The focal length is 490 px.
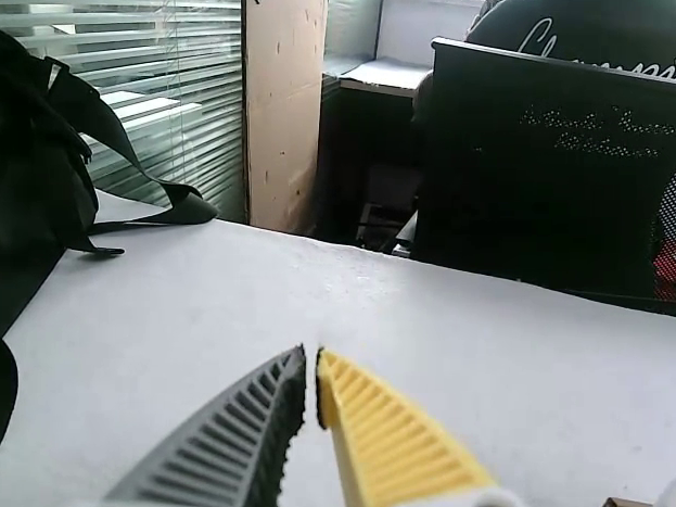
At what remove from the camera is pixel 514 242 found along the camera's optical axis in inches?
24.08

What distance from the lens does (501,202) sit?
0.584 metres

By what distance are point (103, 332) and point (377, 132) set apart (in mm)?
1579

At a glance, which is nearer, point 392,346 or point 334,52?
point 392,346

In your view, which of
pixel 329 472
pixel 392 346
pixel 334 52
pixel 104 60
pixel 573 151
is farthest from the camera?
pixel 334 52

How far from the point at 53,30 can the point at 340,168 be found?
1.274 meters

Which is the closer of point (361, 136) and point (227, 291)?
point (227, 291)

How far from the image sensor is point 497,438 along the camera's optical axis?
30.6 cm

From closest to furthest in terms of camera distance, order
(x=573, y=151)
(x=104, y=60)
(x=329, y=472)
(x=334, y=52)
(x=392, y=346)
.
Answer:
(x=329, y=472)
(x=392, y=346)
(x=573, y=151)
(x=104, y=60)
(x=334, y=52)

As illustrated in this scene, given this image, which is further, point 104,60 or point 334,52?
point 334,52

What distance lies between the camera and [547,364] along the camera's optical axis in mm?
375

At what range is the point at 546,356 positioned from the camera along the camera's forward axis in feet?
1.258

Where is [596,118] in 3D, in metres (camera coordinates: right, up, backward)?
(0.254, 0.132, -0.483)

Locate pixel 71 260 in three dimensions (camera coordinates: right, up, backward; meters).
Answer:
(-0.238, -0.006, -0.439)

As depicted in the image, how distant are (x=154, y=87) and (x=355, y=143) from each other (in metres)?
1.205

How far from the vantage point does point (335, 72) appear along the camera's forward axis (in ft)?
5.267

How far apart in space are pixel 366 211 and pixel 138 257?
1.639 meters

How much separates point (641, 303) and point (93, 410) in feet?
1.669

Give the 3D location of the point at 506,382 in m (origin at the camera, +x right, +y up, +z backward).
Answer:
(0.121, -0.093, -0.353)

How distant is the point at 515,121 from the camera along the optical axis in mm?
511

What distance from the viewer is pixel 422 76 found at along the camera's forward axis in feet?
5.780

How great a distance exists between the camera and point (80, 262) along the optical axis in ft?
1.435

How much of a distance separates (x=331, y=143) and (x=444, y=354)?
1.347m
